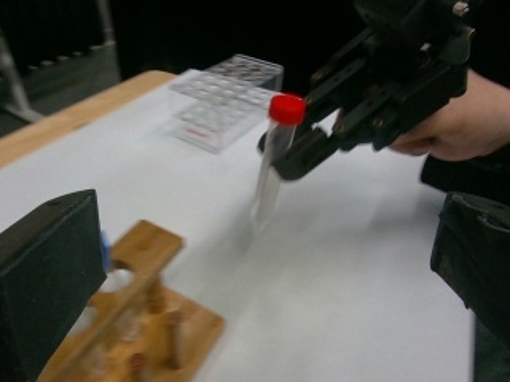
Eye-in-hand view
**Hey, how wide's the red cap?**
around 20 mm

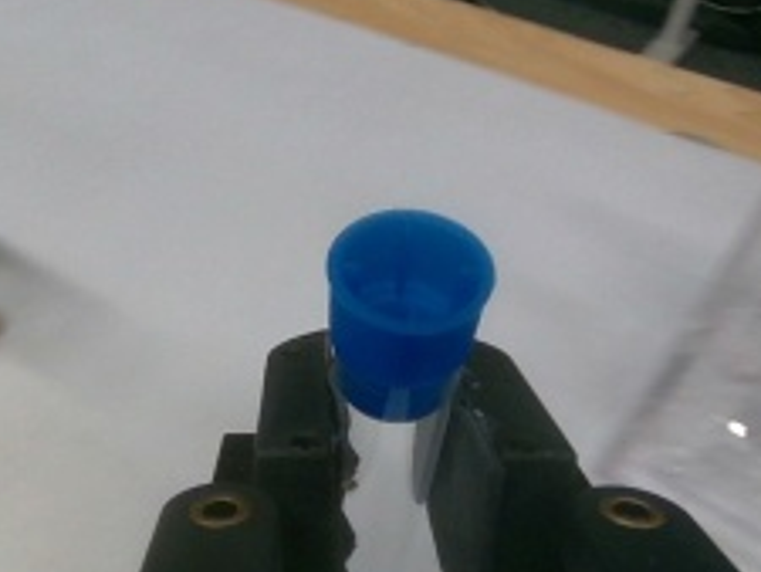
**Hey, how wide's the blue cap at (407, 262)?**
around 14 mm

